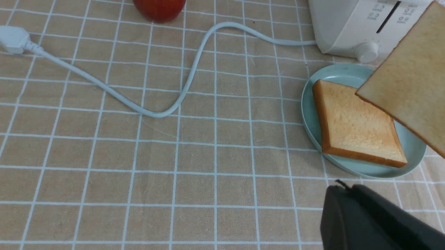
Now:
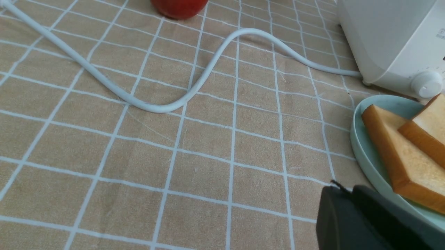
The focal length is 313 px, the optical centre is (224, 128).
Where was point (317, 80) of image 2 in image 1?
[281, 56]
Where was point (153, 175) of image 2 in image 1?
[166, 163]
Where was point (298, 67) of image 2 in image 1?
[265, 47]
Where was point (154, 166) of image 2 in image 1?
[166, 157]
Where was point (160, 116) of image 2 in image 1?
[163, 119]
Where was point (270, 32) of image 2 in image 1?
[242, 14]
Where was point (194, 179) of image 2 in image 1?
[191, 161]
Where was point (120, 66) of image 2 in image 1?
[129, 82]
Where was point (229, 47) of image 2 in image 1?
[208, 40]
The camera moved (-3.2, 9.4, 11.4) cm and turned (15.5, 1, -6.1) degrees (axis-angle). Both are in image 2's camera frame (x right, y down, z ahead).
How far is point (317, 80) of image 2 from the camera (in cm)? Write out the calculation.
In image 1: (281, 56)
Lens distortion: small
Corrected for the turn = (281, 56) rotated by (-15.5, -1, 6.1) degrees = (277, 148)
Parallax in y = 148 - 80 = 68 px
Pixels from centre = 148 - 128 = 20 px
Depth = (focal length * move down - pixels from centre * move ahead) / parallax = (313 * 9.4 - 20 * 11.4) / 68 = (2942.2 - 228) / 68 = 2714.2 / 68 = 39.9 cm
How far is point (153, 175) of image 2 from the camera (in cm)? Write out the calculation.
In image 1: (166, 163)
Lens distortion: small
Corrected for the turn = (166, 163) rotated by (-15.5, -1, 6.1) degrees = (148, 246)
Parallax in y = 246 - 175 = 71 px
Pixels from centre = 246 - 128 = 118 px
Depth = (focal length * move down - pixels from centre * move ahead) / parallax = (313 * 9.4 - 118 * 11.4) / 71 = (2942.2 - 1345.2) / 71 = 1597 / 71 = 22.5 cm
